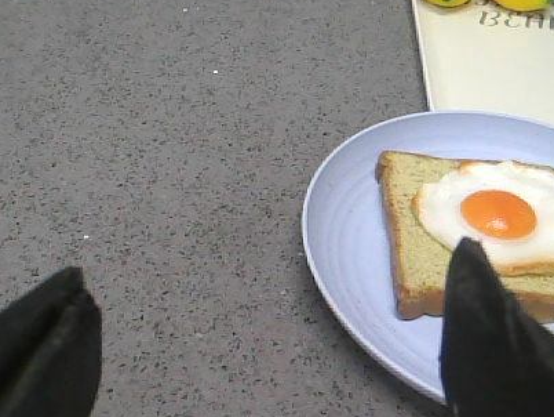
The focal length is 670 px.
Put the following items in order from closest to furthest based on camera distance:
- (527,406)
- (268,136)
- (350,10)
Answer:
(527,406) → (268,136) → (350,10)

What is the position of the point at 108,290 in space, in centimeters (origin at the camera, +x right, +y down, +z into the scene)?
(-9.1, 4.4, 37.1)

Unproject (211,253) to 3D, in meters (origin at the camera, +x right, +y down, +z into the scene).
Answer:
(-0.038, 0.026, 0.393)

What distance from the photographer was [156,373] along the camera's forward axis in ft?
1.103

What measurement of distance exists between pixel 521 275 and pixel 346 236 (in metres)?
0.098

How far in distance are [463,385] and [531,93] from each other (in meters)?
0.462

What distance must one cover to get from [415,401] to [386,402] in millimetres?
14

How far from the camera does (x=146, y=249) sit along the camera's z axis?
15.47 inches

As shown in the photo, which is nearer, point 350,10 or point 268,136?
point 268,136

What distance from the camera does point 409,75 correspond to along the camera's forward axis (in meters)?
0.538

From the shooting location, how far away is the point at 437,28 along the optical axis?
1.925ft

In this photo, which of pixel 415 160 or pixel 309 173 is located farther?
pixel 309 173

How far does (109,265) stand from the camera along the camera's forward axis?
15.10 inches

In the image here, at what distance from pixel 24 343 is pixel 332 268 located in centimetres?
29.0

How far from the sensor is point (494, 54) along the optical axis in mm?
560

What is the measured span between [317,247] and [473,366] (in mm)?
262

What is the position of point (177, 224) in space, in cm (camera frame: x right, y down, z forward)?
(-6.0, 0.9, 40.8)

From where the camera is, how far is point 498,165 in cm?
40.8

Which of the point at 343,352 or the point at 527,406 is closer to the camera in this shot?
the point at 527,406

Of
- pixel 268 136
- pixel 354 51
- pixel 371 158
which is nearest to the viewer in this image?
pixel 371 158

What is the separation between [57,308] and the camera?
0.316ft

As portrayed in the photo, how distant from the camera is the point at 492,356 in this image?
97mm

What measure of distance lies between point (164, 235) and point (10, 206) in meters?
0.098
